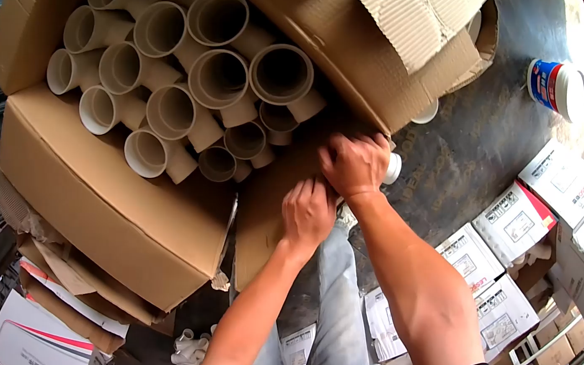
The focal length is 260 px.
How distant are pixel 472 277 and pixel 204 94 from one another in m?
1.20

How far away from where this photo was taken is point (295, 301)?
1.32m

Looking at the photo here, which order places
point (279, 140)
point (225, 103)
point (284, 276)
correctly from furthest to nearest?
point (279, 140)
point (225, 103)
point (284, 276)

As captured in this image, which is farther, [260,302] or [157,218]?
[157,218]

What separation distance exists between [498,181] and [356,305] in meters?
0.97

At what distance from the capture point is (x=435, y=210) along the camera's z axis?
40.87 inches

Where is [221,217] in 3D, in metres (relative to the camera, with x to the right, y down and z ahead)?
(-0.196, 0.095, 0.692)

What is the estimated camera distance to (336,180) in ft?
1.29

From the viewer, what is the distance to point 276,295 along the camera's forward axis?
1.270 ft

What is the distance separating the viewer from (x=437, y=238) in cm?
112.0

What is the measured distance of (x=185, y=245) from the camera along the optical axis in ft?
1.73

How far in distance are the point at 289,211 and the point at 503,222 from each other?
3.581ft

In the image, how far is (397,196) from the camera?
3.329 ft

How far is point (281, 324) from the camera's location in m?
1.51

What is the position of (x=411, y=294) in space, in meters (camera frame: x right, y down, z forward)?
(0.120, 0.110, 0.219)

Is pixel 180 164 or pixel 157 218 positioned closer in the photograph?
pixel 157 218

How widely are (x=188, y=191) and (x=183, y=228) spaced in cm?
11.6

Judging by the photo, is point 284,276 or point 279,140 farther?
point 279,140

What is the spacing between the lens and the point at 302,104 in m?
0.53

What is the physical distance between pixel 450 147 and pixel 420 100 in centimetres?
71.0

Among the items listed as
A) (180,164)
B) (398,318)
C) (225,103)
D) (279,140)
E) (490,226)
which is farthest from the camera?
(490,226)

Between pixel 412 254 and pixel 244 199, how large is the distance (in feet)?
2.07

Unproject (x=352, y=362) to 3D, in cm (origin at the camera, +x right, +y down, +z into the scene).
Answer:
(13.6, 40.2, 46.2)
